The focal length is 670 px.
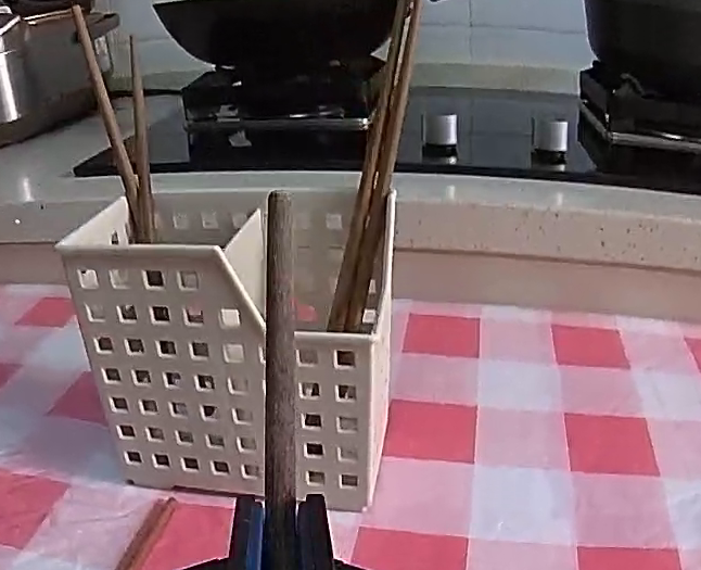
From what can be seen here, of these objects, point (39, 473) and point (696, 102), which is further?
point (696, 102)

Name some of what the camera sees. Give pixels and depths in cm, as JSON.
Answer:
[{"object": "dark chopstick", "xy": [278, 344], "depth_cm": 15.9}, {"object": "basket", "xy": [207, 385], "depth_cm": 31.5}, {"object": "table", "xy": [651, 527], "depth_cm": 31.5}]

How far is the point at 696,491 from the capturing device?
0.337 metres

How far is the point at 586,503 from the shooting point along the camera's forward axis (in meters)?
0.336

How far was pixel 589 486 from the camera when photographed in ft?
1.140

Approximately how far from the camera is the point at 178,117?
2.690ft

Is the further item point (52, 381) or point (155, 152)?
point (155, 152)

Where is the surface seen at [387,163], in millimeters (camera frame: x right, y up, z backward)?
(19, 61, -332)

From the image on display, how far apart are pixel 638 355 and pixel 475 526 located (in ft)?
0.733

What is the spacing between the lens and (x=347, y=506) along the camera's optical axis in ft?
1.097

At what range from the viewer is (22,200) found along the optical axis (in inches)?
22.28

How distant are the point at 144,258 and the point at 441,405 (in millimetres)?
221

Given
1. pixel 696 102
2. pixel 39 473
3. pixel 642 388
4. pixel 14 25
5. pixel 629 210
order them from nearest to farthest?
pixel 39 473
pixel 642 388
pixel 629 210
pixel 696 102
pixel 14 25

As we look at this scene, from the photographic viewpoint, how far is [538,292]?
1.731 feet

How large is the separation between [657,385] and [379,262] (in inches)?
9.40

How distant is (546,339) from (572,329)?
27mm

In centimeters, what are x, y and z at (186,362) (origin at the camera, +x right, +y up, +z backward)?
(-7.7, -3.6, -30.8)

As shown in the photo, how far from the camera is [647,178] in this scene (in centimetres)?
55.6
